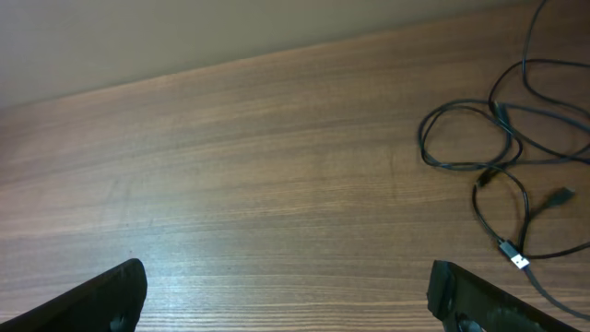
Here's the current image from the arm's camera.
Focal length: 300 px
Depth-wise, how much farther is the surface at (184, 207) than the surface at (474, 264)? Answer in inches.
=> 5.4 inches more distance.
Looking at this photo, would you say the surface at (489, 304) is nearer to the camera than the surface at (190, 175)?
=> Yes.
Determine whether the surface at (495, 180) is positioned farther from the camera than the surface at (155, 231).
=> No.
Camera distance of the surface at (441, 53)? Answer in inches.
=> 21.0 inches, roughly.
